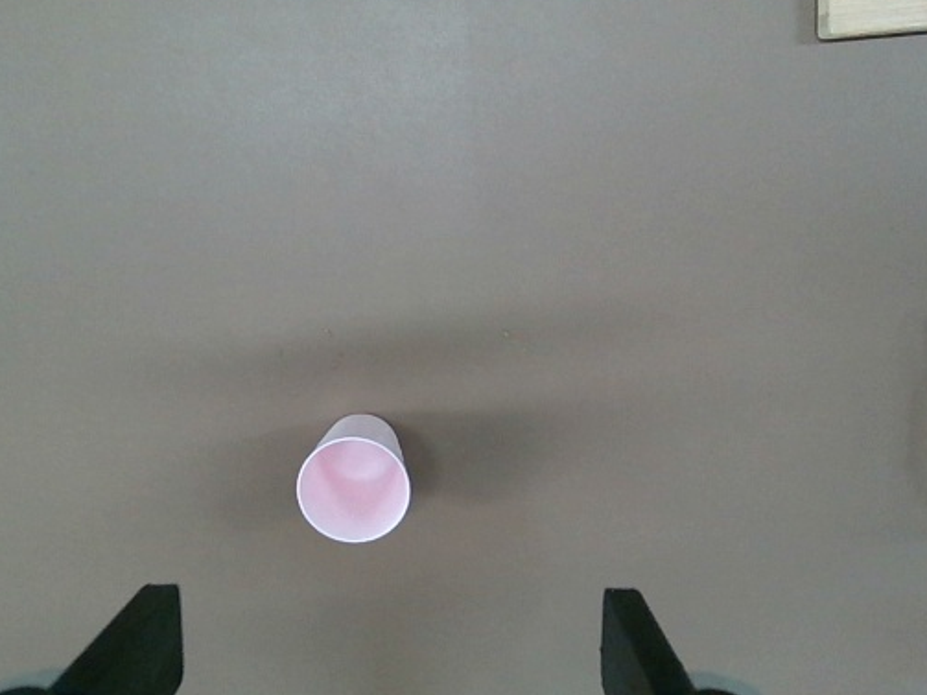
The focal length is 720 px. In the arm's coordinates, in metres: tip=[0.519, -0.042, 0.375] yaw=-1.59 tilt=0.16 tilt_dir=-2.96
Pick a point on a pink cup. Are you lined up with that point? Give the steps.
Pink cup: pixel (351, 483)
Where the gripper would land: (409, 295)
Error right in the picture ≈ -0.049 m
Error up in the picture ≈ -0.140 m
Picture right, in the arm's axes = (cos(yaw), sin(yaw)) = (cos(-1.59), sin(-1.59)) = (-0.019, -1.000)
Picture up, in the arm's axes = (-sin(yaw), cos(yaw)) = (1.000, -0.019)
Move = error right × picture right + error up × picture up = -0.049 × (-0.019, -1.000) + (-0.140) × (1.000, -0.019) = (-0.139, 0.052) m
Goal = tip + move = (0.519, -0.042) + (-0.139, 0.052) = (0.380, 0.010) m
Distance to move = √((-0.139)² + 0.052²) = 0.148 m
Lined up (within 0.02 m)? 0.148 ≥ 0.02, so no
